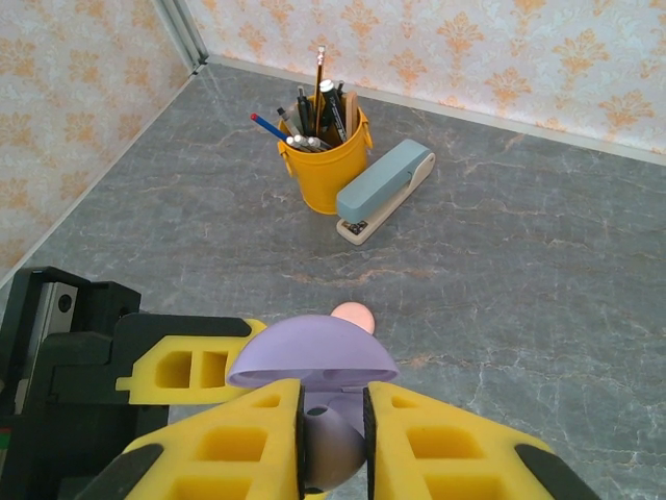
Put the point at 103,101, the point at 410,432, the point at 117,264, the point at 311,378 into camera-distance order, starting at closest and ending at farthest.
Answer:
1. the point at 410,432
2. the point at 311,378
3. the point at 117,264
4. the point at 103,101

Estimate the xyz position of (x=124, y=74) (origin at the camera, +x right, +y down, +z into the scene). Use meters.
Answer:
(-0.363, -0.293, 0.687)

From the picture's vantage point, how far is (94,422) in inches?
5.02

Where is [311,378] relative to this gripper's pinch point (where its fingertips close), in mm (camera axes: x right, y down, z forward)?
(-7, 0, 16)

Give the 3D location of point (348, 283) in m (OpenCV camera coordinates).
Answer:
(0.013, 0.043, 0.473)

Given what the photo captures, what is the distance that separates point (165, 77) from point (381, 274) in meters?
0.588

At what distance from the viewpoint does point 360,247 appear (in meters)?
0.495

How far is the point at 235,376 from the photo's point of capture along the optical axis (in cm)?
10.6

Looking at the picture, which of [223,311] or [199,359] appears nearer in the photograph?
[199,359]

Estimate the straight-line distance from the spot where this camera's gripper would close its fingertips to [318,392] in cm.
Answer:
2.4

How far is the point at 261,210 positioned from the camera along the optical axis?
1.794 feet

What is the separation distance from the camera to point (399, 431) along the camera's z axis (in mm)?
67

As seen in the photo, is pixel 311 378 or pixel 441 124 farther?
pixel 441 124

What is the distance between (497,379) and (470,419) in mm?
365

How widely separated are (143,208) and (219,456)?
22.83 inches

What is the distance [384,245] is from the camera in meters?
0.492

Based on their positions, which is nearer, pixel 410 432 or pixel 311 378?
pixel 410 432

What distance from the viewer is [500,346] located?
1.351 ft

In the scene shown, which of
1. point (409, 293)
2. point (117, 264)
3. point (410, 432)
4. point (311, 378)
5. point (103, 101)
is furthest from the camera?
point (103, 101)

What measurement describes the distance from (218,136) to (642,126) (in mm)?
583

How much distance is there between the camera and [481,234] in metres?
0.479

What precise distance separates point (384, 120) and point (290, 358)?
1.782 ft

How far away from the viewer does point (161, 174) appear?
0.611m

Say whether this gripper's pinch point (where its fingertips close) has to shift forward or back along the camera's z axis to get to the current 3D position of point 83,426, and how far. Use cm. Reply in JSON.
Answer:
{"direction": "forward", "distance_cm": 3.1}

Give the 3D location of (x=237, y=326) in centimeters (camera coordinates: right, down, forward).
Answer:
(-3.1, 2.5, 12.8)

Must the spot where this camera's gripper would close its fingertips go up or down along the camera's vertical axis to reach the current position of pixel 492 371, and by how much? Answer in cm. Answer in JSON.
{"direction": "down", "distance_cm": 8.8}

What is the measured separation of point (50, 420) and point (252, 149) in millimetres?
529
